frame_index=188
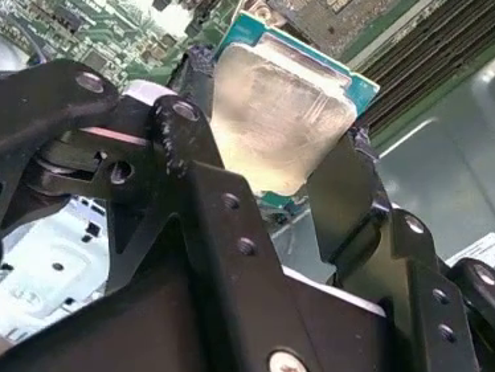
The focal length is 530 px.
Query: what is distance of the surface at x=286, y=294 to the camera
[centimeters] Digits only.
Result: 7.5
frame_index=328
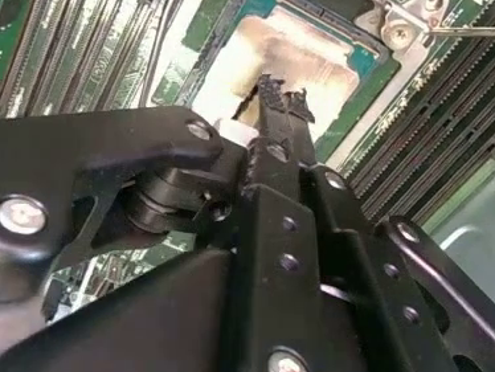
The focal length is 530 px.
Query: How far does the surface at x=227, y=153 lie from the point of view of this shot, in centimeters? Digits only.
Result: 12.0
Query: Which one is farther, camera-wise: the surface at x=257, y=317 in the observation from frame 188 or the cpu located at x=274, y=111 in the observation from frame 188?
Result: cpu located at x=274, y=111 in the observation from frame 188
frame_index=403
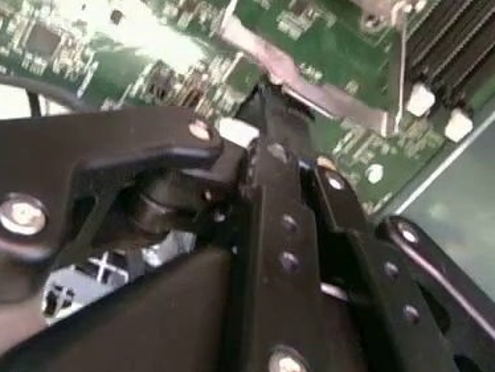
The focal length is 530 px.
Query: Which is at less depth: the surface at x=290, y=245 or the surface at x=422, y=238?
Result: surface at x=290, y=245
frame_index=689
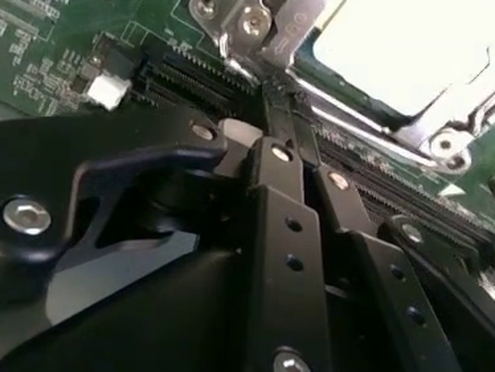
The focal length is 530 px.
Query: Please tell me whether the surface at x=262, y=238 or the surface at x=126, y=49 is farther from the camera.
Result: surface at x=126, y=49
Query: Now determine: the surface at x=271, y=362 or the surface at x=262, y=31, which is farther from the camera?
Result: surface at x=262, y=31
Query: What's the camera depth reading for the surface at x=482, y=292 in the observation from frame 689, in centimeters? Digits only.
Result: 10.8
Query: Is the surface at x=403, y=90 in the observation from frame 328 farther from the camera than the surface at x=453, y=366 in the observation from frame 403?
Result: yes
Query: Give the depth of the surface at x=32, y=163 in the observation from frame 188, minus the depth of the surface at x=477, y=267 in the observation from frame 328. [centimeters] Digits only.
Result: -9.3
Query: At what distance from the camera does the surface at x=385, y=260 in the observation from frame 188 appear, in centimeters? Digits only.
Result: 10.9
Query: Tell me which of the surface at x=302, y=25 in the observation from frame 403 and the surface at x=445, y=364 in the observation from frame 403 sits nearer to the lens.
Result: surface at x=445, y=364 in the observation from frame 403
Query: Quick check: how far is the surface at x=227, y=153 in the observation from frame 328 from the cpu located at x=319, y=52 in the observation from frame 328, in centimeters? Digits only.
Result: 5.6
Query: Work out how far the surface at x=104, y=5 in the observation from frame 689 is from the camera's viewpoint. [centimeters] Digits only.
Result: 14.0
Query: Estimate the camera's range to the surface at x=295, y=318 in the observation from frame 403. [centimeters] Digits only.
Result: 7.3
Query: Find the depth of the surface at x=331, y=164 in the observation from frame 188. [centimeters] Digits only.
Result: 14.8
